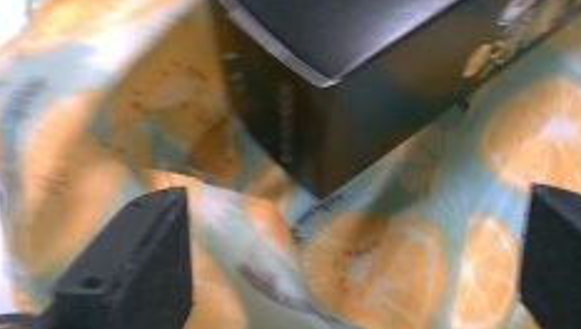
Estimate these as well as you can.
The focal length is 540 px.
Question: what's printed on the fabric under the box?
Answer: orange slices and dark lettering

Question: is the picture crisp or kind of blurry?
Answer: kind of blurry

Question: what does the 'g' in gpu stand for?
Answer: graphics

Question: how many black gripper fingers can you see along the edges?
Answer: there are two gripper fingers.

Question: How much deeper does the orange-print bag at x=372, y=305 sit in the image than pixel x=300, y=13?
Answer: approx. 2.5cm

